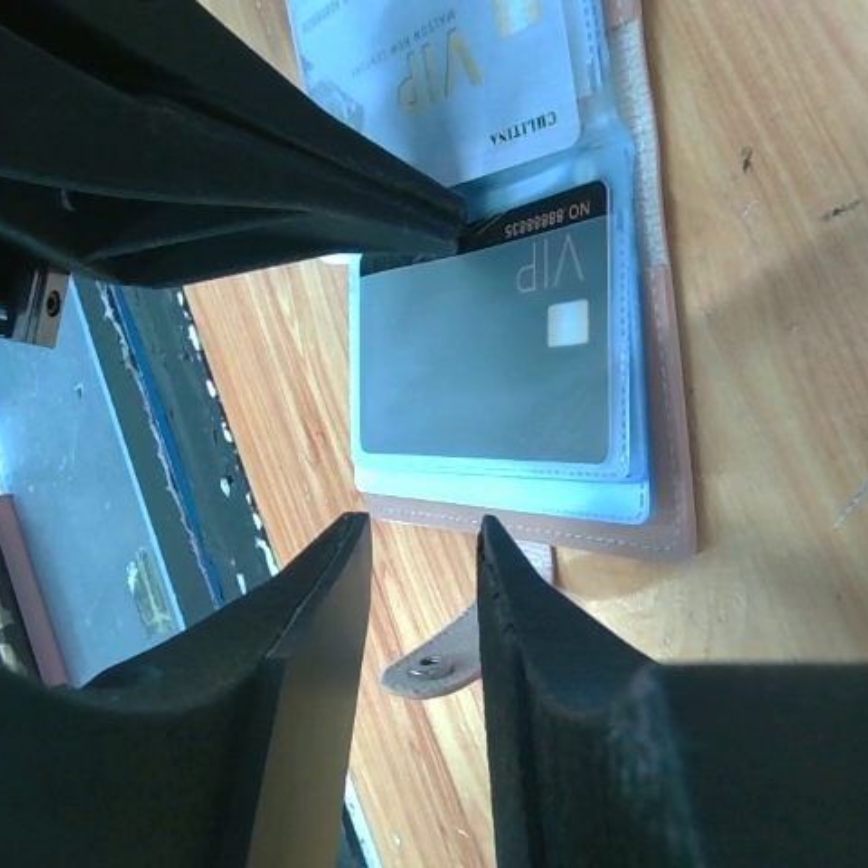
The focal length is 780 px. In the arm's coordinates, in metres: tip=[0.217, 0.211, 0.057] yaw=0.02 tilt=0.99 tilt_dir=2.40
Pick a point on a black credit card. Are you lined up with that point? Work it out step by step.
Black credit card: at (485, 320)
Going straight down, the gripper lands at: (531, 495)
Offset right in the picture ≈ -0.014 m
Offset up in the picture ≈ 0.036 m
Picture right, in the arm's axes = (cos(yaw), sin(yaw)) = (cos(0.02), sin(0.02)) = (1.000, 0.020)
Picture up, in the arm's axes = (-sin(yaw), cos(yaw)) = (-0.020, 1.000)
Move = offset right × picture right + offset up × picture up = -0.014 × (1.000, 0.020) + 0.036 × (-0.020, 1.000) = (-0.015, 0.036) m
New position = tip + move = (0.217, 0.211) + (-0.015, 0.036) = (0.202, 0.247) m
Distance to move = √((-0.015)² + 0.036²) = 0.039 m
Lined up (within 0.02 m)? 0.039 ≥ 0.02, so no
